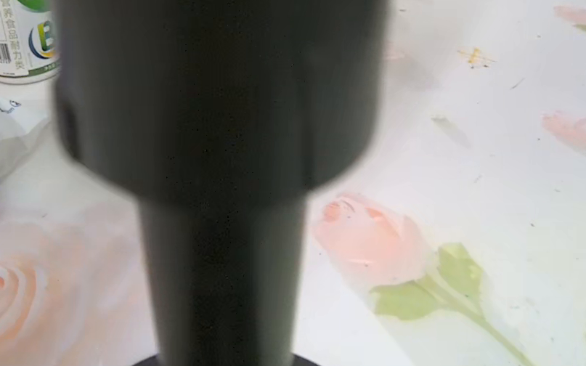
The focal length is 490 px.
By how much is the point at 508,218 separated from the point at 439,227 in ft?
0.110

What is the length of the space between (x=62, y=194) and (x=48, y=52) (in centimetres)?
10.9

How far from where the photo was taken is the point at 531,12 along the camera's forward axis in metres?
0.433

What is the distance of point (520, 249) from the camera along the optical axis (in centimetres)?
22.4

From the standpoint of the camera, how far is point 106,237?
0.200 metres

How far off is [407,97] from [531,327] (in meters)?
0.153

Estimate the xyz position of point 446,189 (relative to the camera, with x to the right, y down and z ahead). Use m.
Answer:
(0.072, 0.001, 0.249)

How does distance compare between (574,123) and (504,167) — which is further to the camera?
(574,123)

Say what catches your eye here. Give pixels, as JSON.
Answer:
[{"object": "stand pole", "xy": [224, 287]}]

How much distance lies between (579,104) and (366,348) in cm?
23.0

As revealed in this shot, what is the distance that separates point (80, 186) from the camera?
0.221 meters

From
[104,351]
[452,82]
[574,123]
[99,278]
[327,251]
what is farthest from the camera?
[452,82]

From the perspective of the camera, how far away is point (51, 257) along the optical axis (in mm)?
190

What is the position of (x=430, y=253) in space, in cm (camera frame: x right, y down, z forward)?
(5.6, 2.6, 21.6)

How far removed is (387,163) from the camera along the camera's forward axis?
25.8cm

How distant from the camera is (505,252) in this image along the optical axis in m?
0.221

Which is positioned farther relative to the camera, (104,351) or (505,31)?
(505,31)

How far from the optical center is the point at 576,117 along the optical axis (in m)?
0.310
